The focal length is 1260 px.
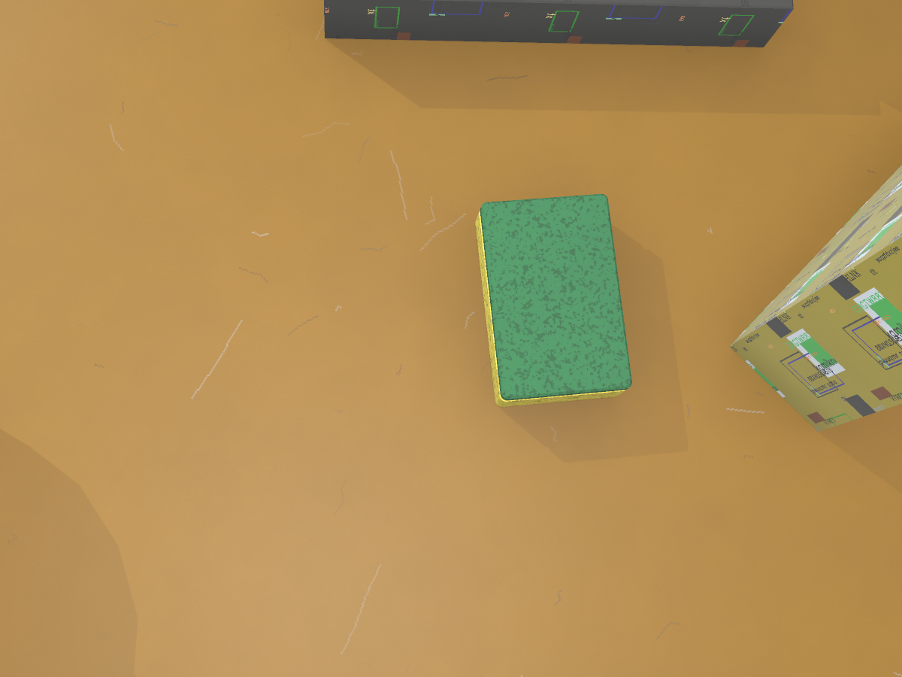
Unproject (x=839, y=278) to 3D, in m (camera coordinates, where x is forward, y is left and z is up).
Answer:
(0.464, -0.143, 0.022)

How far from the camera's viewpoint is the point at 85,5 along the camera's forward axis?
0.600 m

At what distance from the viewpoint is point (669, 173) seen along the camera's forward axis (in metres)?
0.609

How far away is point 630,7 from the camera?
0.580 meters

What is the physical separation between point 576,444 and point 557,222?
10.2 cm

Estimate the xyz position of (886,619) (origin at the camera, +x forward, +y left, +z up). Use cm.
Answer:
(57.5, -19.9, -12.8)

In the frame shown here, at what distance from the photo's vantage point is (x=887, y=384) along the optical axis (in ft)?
1.638

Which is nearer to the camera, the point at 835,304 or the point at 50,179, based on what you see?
the point at 835,304

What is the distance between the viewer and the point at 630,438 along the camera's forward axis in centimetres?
58.1

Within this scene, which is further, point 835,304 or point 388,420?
point 388,420

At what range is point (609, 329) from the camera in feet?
1.848

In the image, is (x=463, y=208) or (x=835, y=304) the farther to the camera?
(x=463, y=208)

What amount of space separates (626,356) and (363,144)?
16.0 centimetres

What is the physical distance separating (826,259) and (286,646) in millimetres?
290

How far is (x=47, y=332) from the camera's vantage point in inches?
22.34

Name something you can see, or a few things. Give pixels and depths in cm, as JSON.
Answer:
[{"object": "sponge", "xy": [552, 300], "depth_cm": 56.3}]

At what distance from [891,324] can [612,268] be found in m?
0.142

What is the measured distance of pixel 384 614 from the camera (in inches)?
21.88
